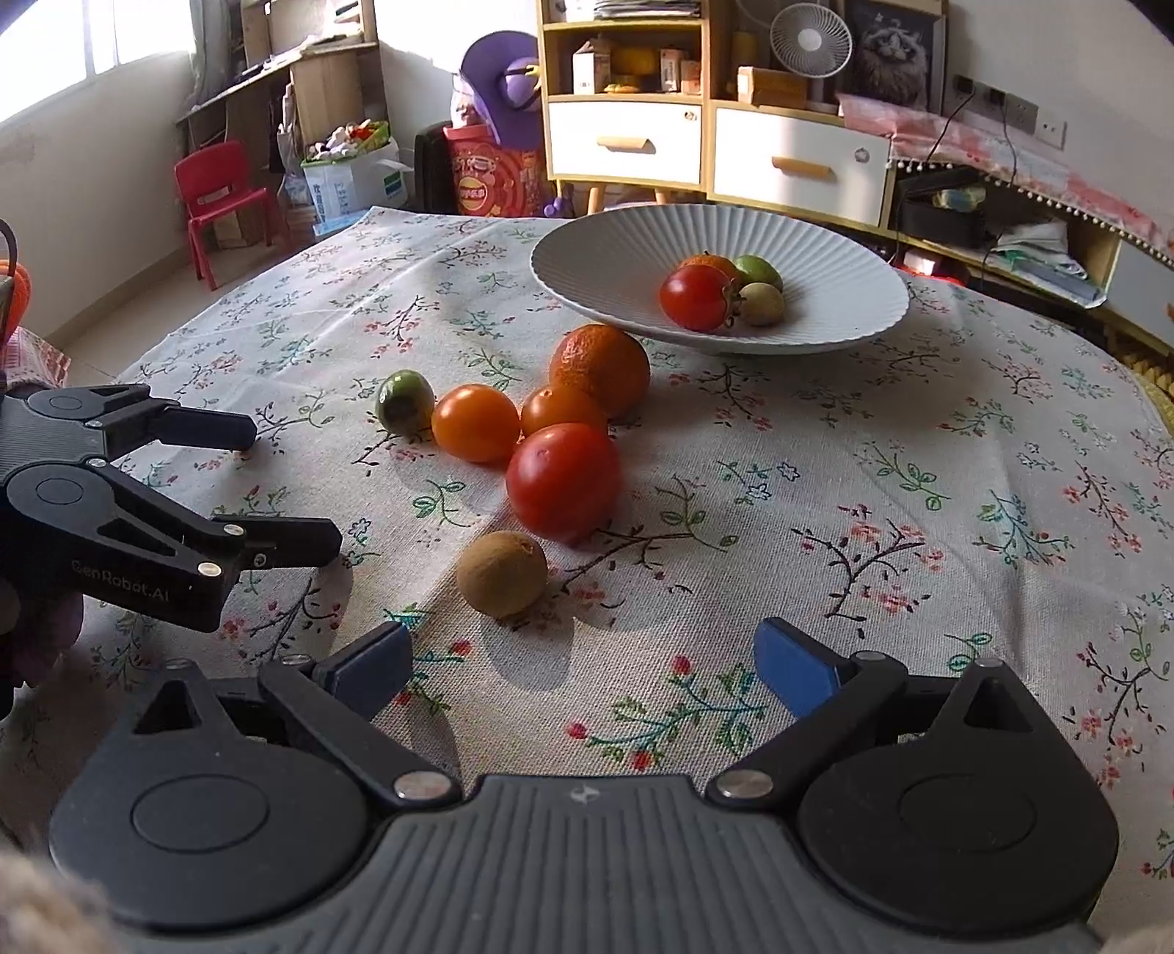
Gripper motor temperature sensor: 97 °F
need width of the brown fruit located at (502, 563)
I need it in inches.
1.1 in.
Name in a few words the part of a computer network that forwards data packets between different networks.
A router
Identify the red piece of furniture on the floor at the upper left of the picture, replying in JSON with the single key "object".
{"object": "small chair"}
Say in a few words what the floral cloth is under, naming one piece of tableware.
The white fluted plate
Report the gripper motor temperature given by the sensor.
The gripper motor temperature is 97 °F.
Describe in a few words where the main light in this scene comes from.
Daylight from the upper-left window
